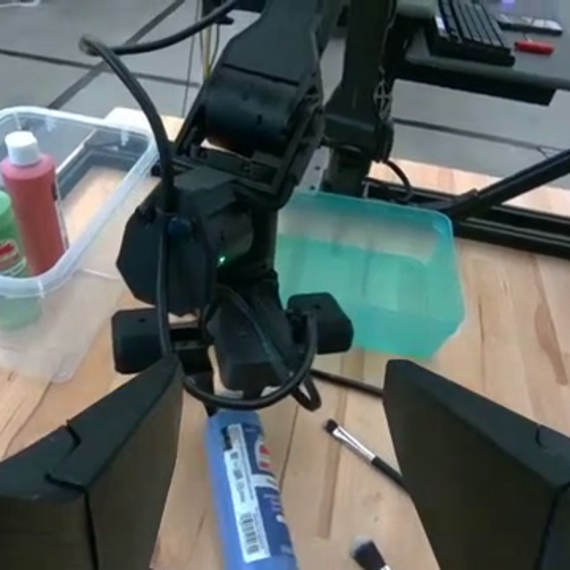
end effector lateral offset to the red bottle at pixel (38, 206): left: 0.201 metres
distance camera to the red bottle at pixel (38, 206): 0.482 metres
